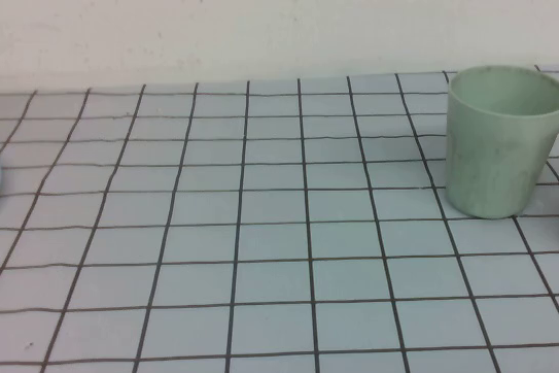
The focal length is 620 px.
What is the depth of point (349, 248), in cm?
37.6
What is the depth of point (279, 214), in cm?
39.9
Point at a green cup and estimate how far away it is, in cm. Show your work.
Location: (508, 165)
Endpoints: (503, 216), (510, 66)
Size in pixels = √((510 - 503)² + (216 - 66)²) = 150 px
Actual size ≈ 9.6 cm
Distance from the camera = focal length · actual size / size in pixels = 620 · 9.6 / 150 = 39.7 cm
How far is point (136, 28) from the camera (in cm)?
49.3
